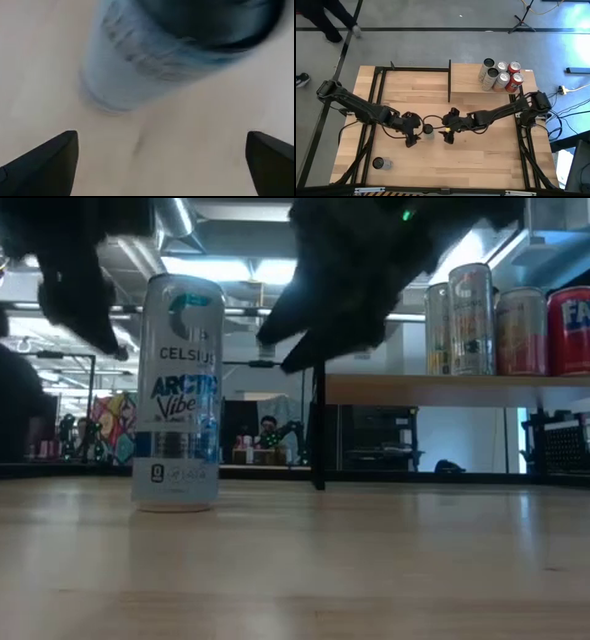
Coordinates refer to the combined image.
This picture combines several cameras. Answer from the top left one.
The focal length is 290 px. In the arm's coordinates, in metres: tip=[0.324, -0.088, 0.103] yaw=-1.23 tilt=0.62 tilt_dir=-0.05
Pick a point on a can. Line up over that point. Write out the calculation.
Can: at (186, 8)
Going straight down, the gripper lands at: (107, 149)
Gap right in the picture ≈ -0.002 m
Gap up in the picture ≈ 0.039 m
Picture right, in the arm's axes = (cos(yaw), sin(yaw)) = (cos(-1.23), sin(-1.23)) = (0.334, -0.942)
Picture up, in the arm's axes = (-sin(yaw), cos(yaw)) = (0.942, 0.334)
Move = gap right · picture right + gap up · picture up = -0.002 · (0.334, -0.942) + 0.039 · (0.942, 0.334) = (0.036, 0.015) m
Target = tip + move = (0.324, -0.088) + (0.036, 0.015) = (0.360, -0.073) m
Length of the move = √(0.036² + 0.015²) = 0.039 m
Lined up to begin with (within 0.02 m)? 0.039 ≥ 0.02, so no
